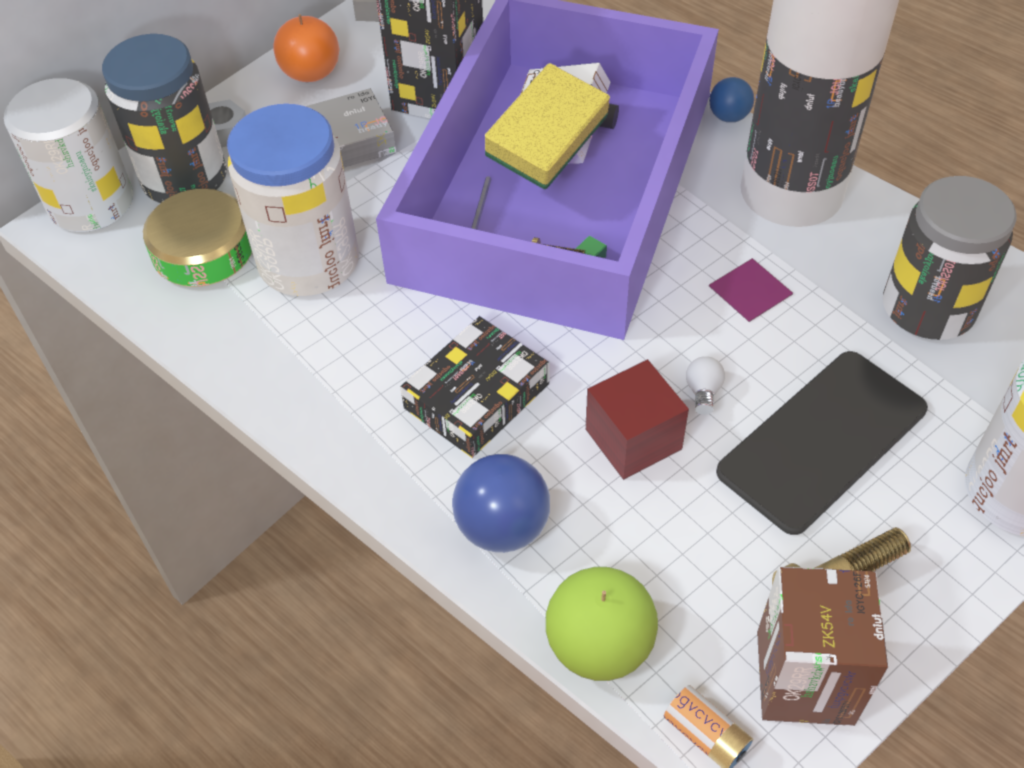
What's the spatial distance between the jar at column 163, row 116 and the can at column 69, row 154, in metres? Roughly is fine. 0.08 metres.
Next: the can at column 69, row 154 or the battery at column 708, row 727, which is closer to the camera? The battery.
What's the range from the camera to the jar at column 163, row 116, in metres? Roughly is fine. 0.95 metres.
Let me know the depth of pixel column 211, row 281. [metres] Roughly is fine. 0.97 metres.
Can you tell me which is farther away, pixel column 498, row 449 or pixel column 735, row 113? Pixel column 735, row 113.
